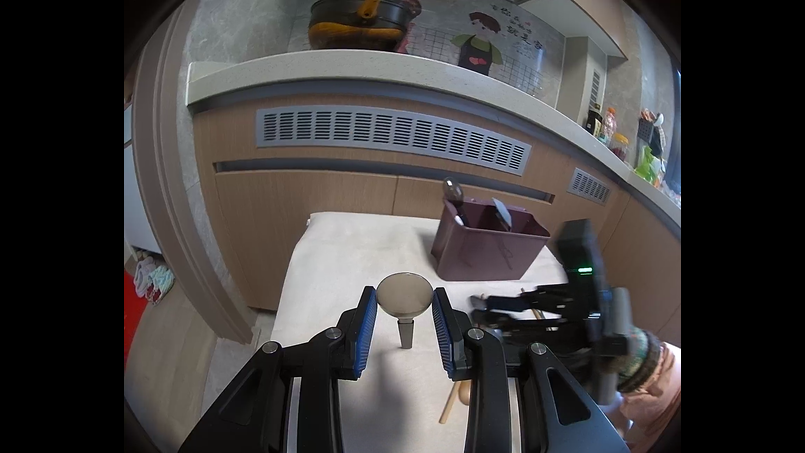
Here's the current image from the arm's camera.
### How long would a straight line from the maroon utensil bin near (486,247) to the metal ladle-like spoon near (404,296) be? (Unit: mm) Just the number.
212

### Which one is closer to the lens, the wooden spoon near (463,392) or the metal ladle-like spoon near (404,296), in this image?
metal ladle-like spoon

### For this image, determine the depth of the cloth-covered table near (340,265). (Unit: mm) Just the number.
321

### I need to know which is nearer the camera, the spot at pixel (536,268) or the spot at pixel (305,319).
spot at pixel (305,319)

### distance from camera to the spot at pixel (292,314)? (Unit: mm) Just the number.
236

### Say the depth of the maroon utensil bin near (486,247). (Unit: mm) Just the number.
292

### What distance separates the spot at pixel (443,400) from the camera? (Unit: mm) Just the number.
180

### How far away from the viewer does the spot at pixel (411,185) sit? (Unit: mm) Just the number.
440

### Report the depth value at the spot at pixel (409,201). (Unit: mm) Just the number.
461

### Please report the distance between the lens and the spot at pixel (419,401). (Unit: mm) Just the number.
177

